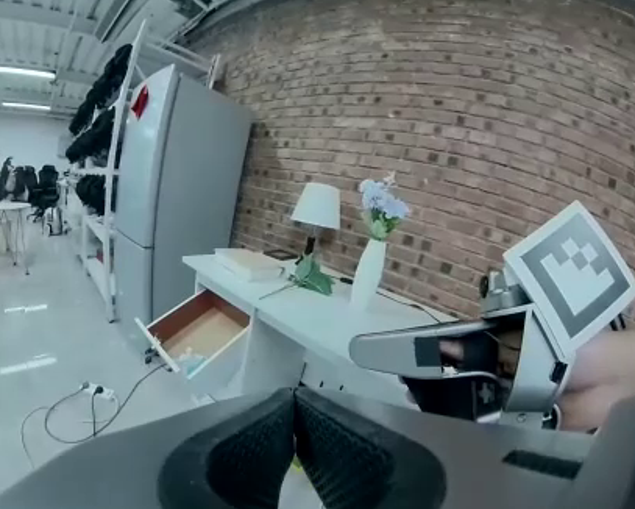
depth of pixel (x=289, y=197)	1263 millimeters
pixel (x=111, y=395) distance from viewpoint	730 millimeters
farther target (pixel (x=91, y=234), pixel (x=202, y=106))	Pixel (x=91, y=234)
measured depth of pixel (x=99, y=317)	1215 millimeters
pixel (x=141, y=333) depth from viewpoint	1023 millimeters
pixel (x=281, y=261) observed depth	1076 millimeters
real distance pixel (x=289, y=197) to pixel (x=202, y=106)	641 millimeters
